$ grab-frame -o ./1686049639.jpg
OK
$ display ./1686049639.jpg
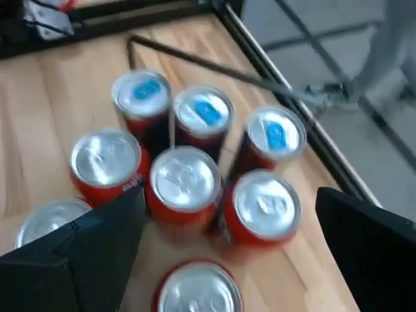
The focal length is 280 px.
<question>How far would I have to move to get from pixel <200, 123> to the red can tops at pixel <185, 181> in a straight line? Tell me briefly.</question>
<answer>Just about 51 mm.</answer>
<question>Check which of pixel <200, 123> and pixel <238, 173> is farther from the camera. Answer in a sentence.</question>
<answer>I'd go with pixel <238, 173>.</answer>
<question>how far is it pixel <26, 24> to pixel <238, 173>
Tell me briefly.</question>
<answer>About 432 mm.</answer>
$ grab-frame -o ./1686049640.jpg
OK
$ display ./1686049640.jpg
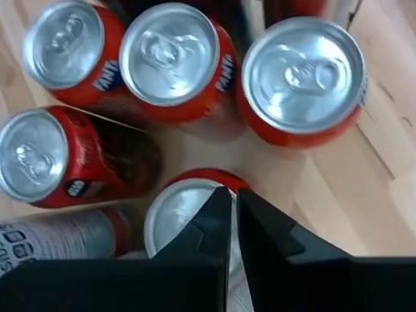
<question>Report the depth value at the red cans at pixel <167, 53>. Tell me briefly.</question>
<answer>Close to 146 mm.</answer>
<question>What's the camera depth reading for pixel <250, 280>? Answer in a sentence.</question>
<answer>It's about 85 mm away.</answer>
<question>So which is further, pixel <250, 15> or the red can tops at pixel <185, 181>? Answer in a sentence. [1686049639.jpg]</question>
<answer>Pixel <250, 15> is farther.</answer>
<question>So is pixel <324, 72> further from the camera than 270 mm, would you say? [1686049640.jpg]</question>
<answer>No</answer>
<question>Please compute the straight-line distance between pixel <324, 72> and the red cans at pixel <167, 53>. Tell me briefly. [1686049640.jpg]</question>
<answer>Roughly 78 mm in a straight line.</answer>
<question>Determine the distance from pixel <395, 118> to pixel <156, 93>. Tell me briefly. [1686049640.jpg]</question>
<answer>About 239 mm.</answer>
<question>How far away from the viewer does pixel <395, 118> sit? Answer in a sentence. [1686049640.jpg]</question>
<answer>I'd estimate 266 mm.</answer>
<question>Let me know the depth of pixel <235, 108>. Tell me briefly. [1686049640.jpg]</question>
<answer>176 mm.</answer>
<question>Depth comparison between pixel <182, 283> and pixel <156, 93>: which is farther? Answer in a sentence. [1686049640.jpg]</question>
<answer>My answer is pixel <156, 93>.</answer>
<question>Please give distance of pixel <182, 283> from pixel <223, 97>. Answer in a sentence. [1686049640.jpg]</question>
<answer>My estimate is 129 mm.</answer>
